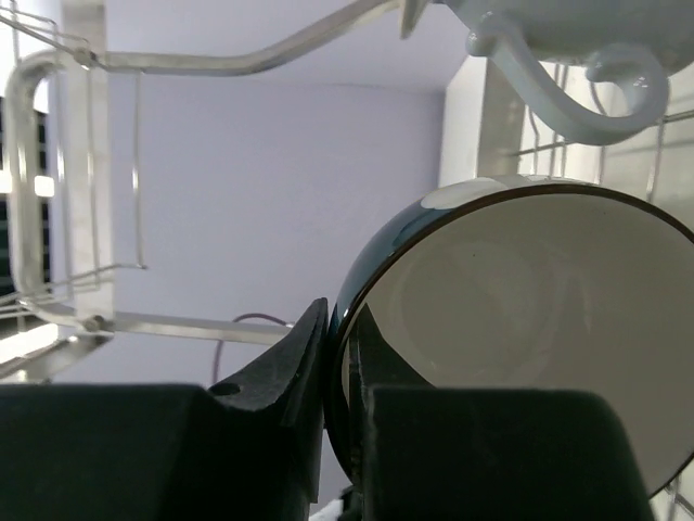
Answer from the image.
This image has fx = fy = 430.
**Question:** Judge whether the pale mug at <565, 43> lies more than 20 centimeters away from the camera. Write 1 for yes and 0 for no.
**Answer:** 0

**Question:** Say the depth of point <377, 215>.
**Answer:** 94.2 centimeters.

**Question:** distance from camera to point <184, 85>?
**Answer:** 92.4 centimeters.

